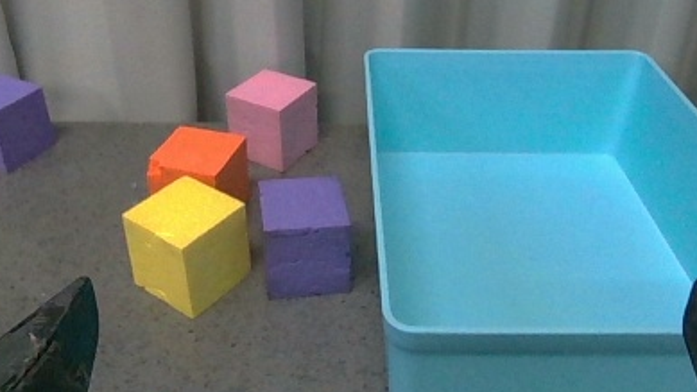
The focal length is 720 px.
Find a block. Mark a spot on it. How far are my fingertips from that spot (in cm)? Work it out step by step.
Where the fingertips would meet: pixel (374, 297), depth ≈ 10.0 cm
Block: pixel (187, 235), depth ≈ 44.9 cm
Forward = object depth - fingertip depth = 44.9 - 10.0 = 34.9 cm
Right of the fingertips ≈ -9.0 cm
Down from the fingertips ≈ 3.9 cm
Straight-line distance = √(forward² + right² + down²) = √(34.9² + (-9.0)² + 3.9²) = 36.3 cm
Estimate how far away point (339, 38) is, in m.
0.713
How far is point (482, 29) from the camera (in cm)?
70.9
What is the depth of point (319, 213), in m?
0.473
